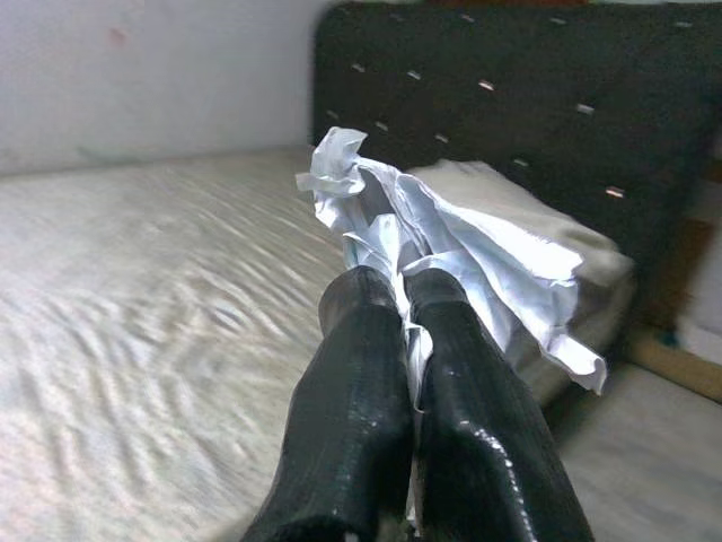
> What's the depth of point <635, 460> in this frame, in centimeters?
100.2 centimeters
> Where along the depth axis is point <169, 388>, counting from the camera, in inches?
24.4 inches
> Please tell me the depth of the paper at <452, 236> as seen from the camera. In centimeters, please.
11.9 centimeters
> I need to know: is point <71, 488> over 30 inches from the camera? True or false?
False
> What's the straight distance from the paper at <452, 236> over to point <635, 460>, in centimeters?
114.5 centimeters
